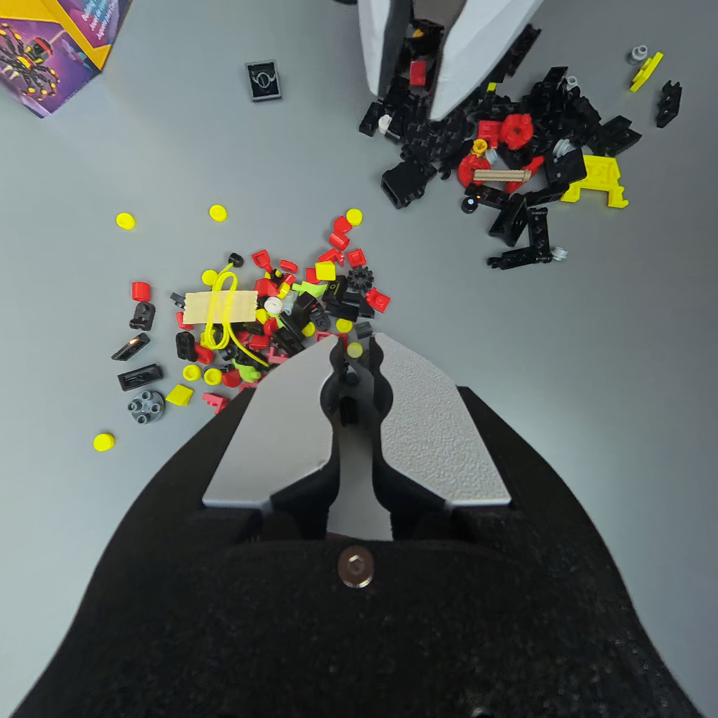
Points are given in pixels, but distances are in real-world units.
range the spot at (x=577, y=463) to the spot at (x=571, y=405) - 0.027 metres
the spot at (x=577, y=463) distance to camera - 0.142 metres
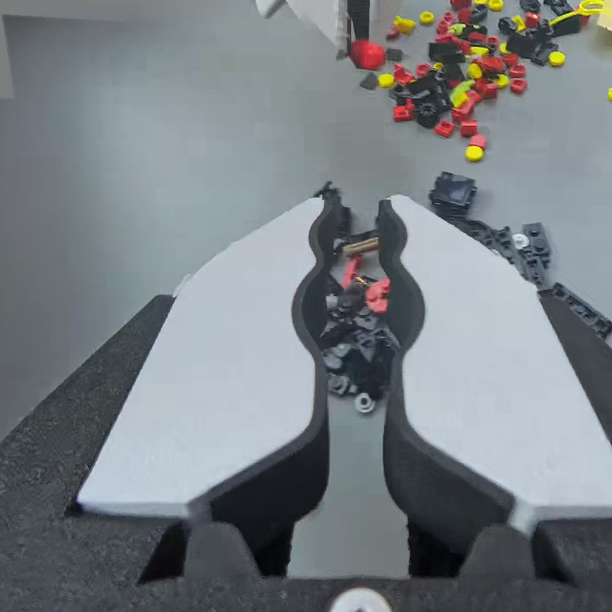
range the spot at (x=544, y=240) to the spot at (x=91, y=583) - 0.218 metres
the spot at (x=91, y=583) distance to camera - 0.062 metres
